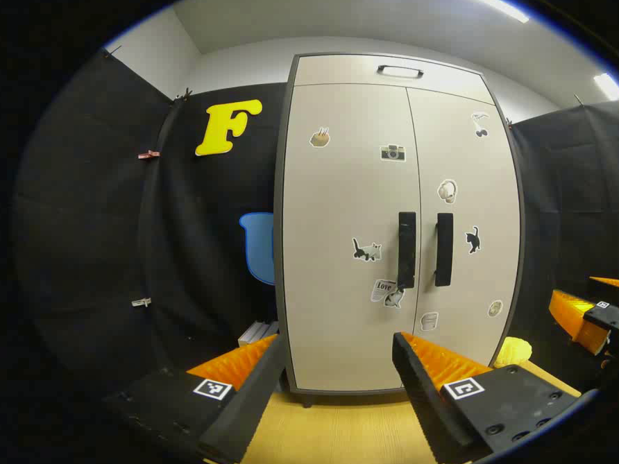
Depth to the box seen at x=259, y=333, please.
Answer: Somewhere near 59.0 cm.
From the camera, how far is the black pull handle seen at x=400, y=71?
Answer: About 36.1 cm.
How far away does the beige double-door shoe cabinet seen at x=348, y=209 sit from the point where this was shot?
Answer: Approximately 38.7 cm.
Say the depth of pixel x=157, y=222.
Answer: It's 76.7 cm away.
